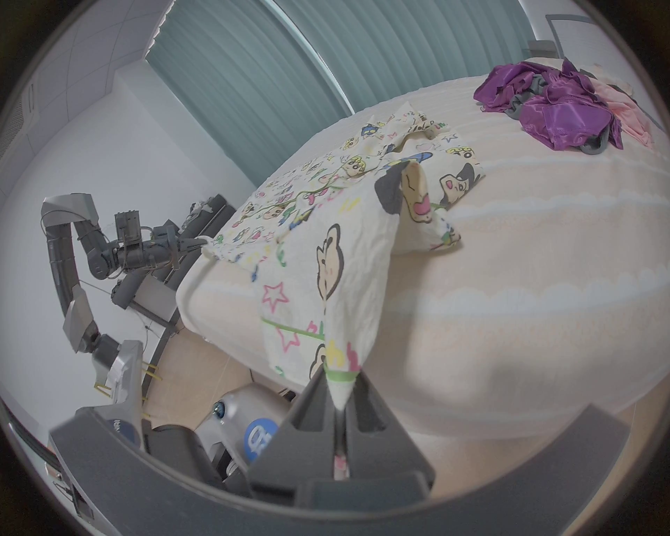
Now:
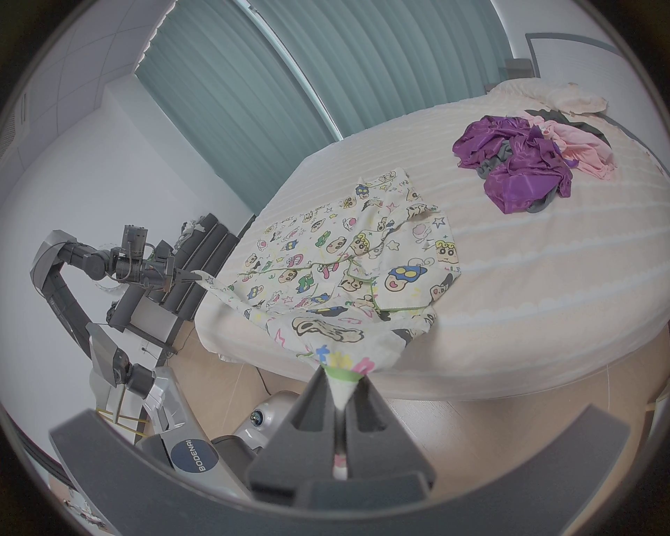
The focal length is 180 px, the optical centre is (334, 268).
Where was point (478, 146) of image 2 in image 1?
[505, 80]
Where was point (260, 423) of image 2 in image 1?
[222, 416]
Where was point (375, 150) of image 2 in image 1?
[385, 113]
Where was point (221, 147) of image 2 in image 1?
[230, 127]
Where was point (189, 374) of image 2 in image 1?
[185, 354]
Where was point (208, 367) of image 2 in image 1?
[202, 349]
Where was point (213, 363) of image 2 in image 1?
[207, 344]
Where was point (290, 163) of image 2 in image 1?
[301, 142]
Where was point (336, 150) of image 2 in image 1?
[345, 122]
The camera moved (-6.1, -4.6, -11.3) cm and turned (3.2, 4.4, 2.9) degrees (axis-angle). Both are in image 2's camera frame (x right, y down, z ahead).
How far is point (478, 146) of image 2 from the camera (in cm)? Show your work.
Same point in image 1: (505, 80)
Lens distortion: too large to triangulate
Depth ≈ 27.5 cm
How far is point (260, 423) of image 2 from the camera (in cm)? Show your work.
Same point in image 1: (222, 416)
Lens distortion: too large to triangulate
Depth ≈ 36.7 cm
